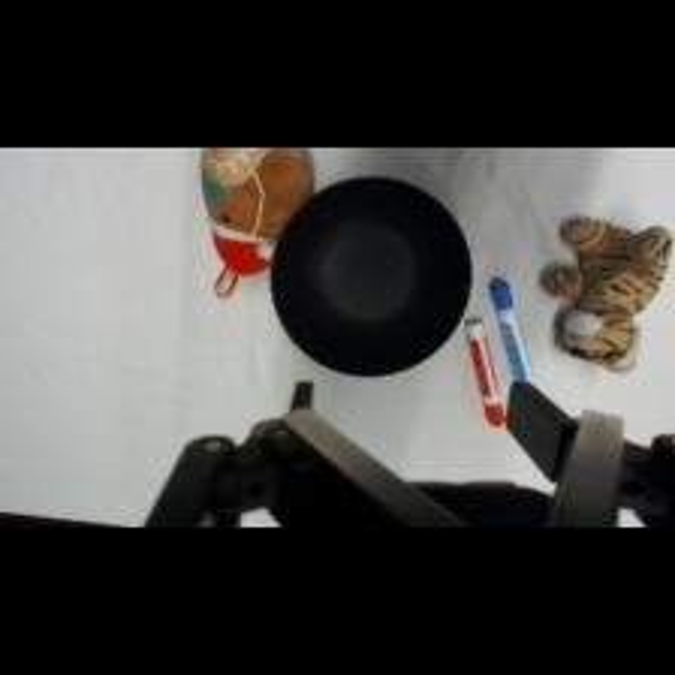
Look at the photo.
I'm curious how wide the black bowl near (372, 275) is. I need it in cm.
17.7 cm
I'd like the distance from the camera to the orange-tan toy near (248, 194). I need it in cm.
29.7 cm
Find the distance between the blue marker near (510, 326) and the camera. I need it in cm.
37.2 cm
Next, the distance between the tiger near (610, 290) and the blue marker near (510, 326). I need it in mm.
88 mm
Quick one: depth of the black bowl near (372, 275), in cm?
37.6 cm
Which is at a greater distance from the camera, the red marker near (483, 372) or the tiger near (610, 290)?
The red marker
